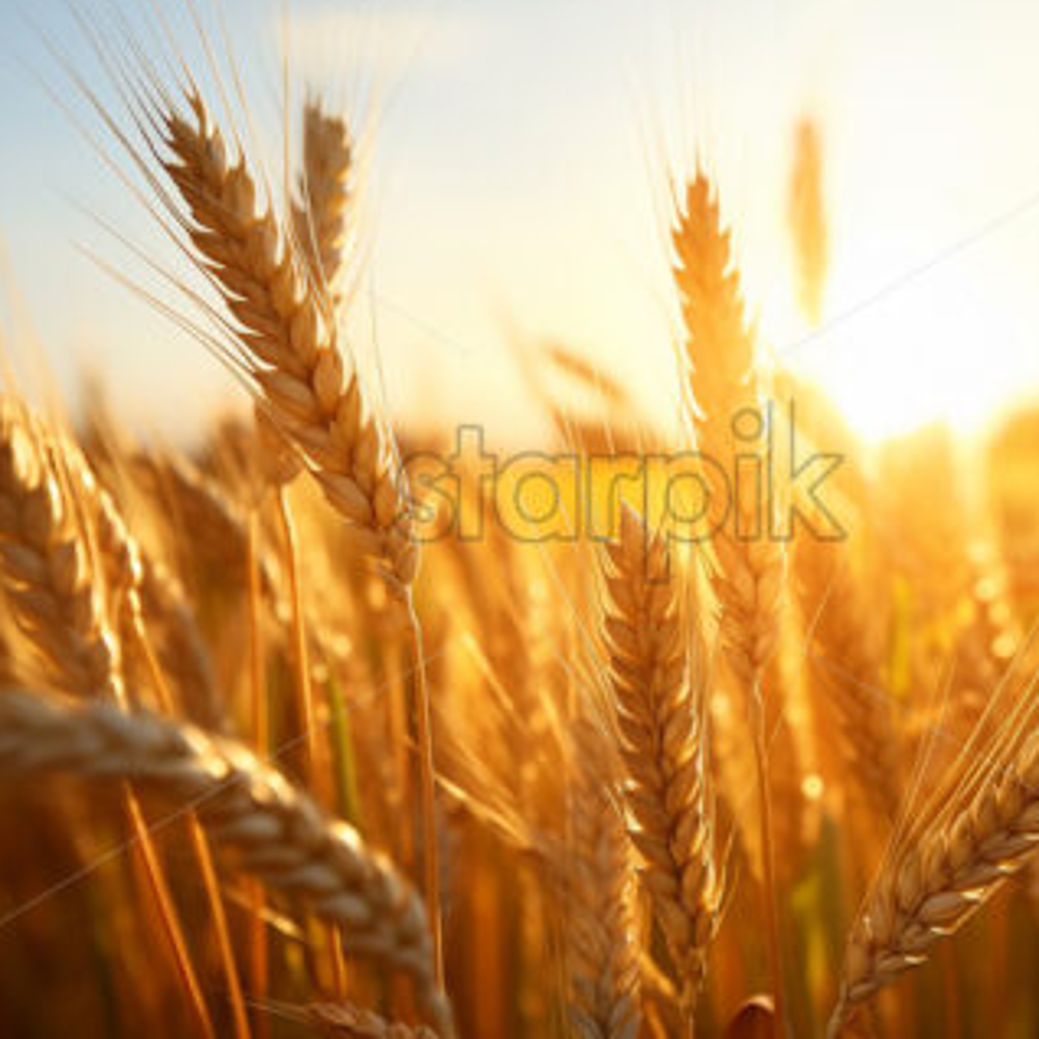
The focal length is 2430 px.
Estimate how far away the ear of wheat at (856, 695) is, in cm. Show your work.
Endpoints: (810, 538), (893, 816)
True size ≈ 5.5 cm
Size in pixels = √((893 - 810)² + (816 - 538)²) = 290 px
Depth = focal length · true size / size in pixels = 2430 · 5.5 / 290 = 46.1 cm
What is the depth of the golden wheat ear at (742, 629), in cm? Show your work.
Endpoints: (684, 189), (784, 970)
True size ≈ 13.5 cm
Size in pixels = √((784 - 684)² + (970 - 189)²) = 787 px
Depth = focal length · true size / size in pixels = 2430 · 13.5 / 787 = 41.7 cm
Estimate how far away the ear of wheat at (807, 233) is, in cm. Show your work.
Endpoints: (799, 118), (817, 324)
True size ≈ 5.2 cm
Size in pixels = √((817 - 799)² + (324 - 118)²) = 207 px
Depth = focal length · true size / size in pixels = 2430 · 5.2 / 207 = 61.0 cm
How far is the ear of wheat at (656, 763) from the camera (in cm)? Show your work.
Endpoints: (637, 515), (688, 1022)
True size ≈ 8.1 cm
Size in pixels = √((688 - 637)² + (1022 - 515)²) = 510 px
Depth = focal length · true size / size in pixels = 2430 · 8.1 / 510 = 38.6 cm
